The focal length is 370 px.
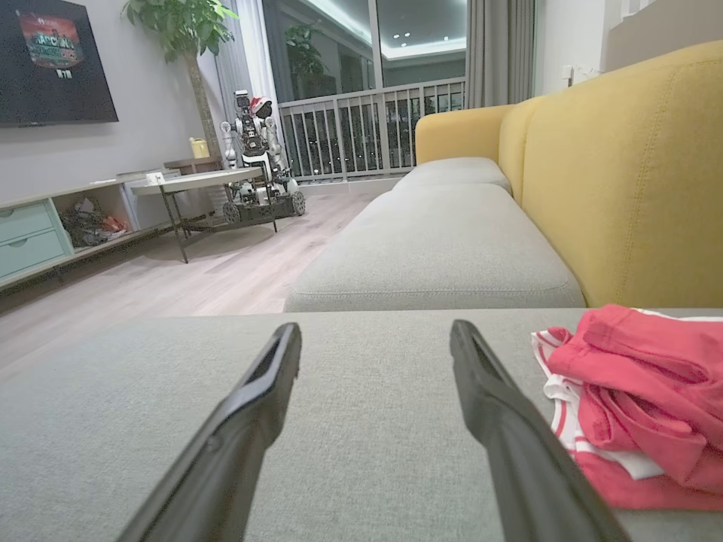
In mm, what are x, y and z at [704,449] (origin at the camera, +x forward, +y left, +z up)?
(192, -195, -100)

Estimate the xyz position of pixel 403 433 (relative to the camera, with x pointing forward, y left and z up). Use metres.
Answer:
(0.274, -0.032, -0.125)

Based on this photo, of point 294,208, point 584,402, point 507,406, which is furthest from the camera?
point 294,208

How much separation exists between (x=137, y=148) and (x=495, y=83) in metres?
3.07

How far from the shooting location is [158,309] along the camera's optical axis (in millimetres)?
1637

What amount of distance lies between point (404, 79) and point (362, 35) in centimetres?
58.1

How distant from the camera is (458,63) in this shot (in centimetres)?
367.7

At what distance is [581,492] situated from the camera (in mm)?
57

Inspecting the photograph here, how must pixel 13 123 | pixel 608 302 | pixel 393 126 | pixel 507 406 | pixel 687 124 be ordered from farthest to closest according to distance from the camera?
pixel 393 126 → pixel 13 123 → pixel 608 302 → pixel 687 124 → pixel 507 406

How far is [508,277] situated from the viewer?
645mm

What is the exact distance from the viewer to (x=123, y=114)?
111.47 inches

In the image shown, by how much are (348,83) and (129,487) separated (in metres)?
4.31

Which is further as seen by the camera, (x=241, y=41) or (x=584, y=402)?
(x=241, y=41)

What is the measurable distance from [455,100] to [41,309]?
12.105ft

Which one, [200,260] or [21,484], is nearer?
[21,484]

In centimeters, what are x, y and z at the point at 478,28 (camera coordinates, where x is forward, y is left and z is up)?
(334.8, -102.4, 211.1)

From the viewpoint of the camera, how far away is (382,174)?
13.839 feet

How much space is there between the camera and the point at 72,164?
8.037 ft

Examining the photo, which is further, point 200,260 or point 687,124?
point 200,260

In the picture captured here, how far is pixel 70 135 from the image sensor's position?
8.012 feet

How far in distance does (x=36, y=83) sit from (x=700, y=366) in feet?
10.33

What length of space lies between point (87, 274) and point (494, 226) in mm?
2475

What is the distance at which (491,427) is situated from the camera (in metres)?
0.08
